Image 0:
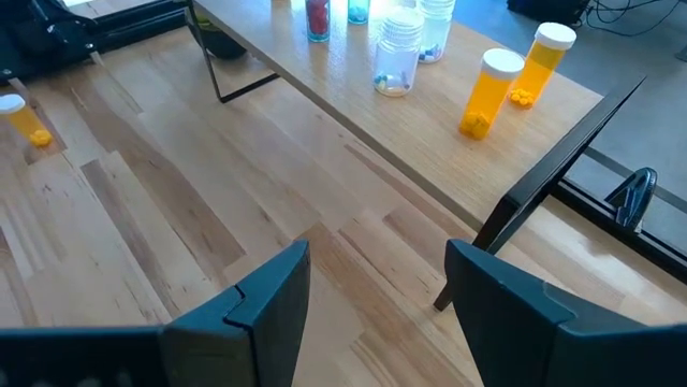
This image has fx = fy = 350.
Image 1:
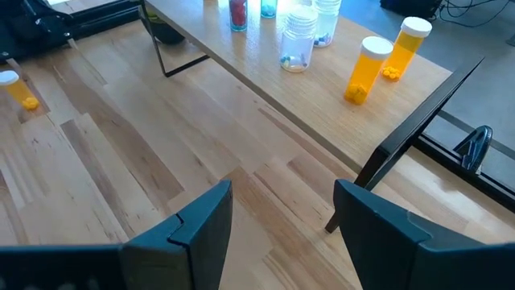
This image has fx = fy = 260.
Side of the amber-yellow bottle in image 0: right.
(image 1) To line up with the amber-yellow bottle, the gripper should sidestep right.
